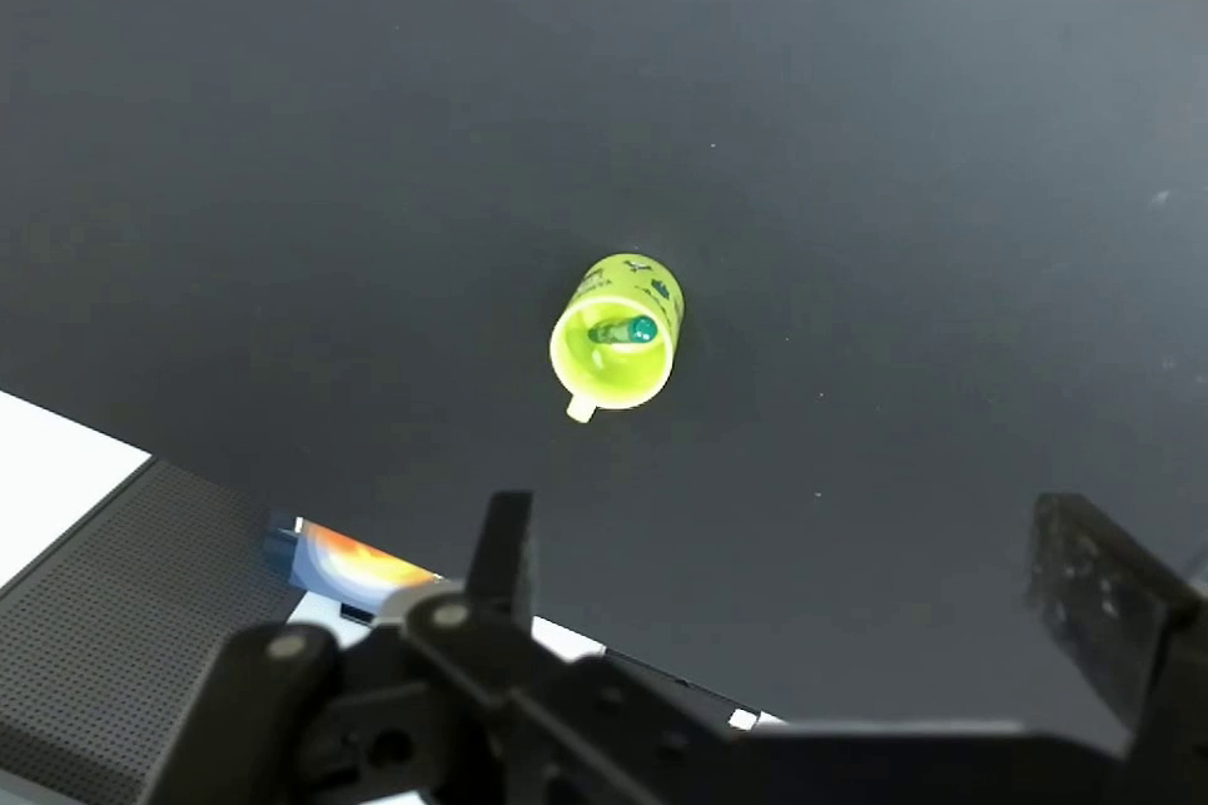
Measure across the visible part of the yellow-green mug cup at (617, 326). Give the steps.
Actual span ≈ 11.9 cm
Endpoints: (599, 406), (634, 254)
Span in the image = √((634 - 599)² + (406 - 254)²) = 156 px
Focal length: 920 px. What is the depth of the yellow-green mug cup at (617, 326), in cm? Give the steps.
Depth = focal length · actual span / span in the image = 920 · 11.9 / 156 = 70.2 cm
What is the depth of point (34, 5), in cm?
68.0
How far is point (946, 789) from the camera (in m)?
0.088
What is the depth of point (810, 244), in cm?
68.0
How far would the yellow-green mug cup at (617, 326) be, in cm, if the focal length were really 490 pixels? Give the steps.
Depth = focal length · actual span / span in the image = 490 · 11.9 / 156 = 37.4 cm
